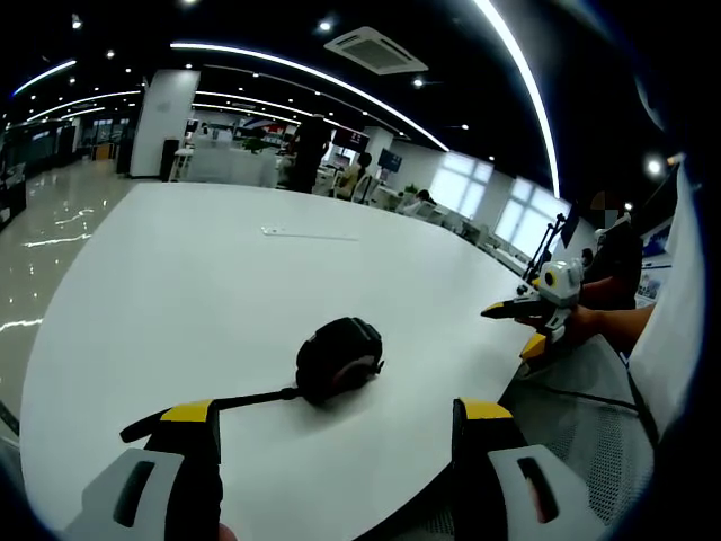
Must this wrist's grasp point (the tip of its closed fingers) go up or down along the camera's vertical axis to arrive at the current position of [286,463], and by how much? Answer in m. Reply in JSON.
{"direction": "down", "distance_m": 0.097}

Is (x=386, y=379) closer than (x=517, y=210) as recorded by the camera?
Yes

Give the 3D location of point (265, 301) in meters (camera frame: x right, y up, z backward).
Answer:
(-0.121, -0.025, -0.334)

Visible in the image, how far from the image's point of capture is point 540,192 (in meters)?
3.90

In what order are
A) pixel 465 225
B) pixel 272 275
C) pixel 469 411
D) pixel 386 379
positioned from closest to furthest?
pixel 469 411, pixel 386 379, pixel 272 275, pixel 465 225

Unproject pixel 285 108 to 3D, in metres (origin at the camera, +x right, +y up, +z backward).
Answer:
(-1.713, 4.811, -5.086)

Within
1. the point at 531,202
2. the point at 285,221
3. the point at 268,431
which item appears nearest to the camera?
the point at 268,431

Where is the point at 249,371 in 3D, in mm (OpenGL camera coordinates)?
(-106, -94, -228)

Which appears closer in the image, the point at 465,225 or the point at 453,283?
the point at 453,283

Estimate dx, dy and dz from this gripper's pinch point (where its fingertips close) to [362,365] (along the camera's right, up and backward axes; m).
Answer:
(0.010, -0.021, -0.108)

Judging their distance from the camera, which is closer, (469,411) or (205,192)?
(469,411)

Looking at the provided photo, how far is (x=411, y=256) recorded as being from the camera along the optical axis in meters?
0.72

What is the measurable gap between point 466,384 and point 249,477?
1.014 feet

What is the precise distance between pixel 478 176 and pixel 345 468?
6859mm

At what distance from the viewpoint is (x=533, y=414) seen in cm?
23.9

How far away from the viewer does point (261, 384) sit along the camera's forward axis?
0.723 ft

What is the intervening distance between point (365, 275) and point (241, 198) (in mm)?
525

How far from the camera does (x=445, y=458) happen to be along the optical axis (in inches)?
7.63

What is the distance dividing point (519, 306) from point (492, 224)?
5.96m

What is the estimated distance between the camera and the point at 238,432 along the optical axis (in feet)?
0.55

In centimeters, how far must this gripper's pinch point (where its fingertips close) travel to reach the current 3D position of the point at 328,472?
11.9

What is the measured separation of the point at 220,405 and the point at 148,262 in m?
0.29

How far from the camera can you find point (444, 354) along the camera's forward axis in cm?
35.4

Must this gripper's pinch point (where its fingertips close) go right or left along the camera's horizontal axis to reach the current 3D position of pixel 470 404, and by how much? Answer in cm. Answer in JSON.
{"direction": "right", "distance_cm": 5.3}

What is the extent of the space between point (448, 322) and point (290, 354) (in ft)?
1.05

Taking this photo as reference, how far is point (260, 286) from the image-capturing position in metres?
0.36

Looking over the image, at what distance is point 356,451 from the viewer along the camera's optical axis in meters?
0.19
